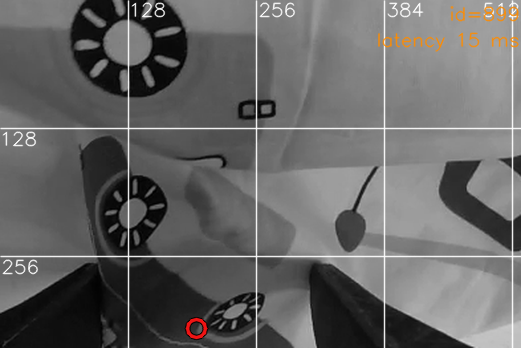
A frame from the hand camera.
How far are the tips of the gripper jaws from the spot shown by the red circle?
approximately 16 mm
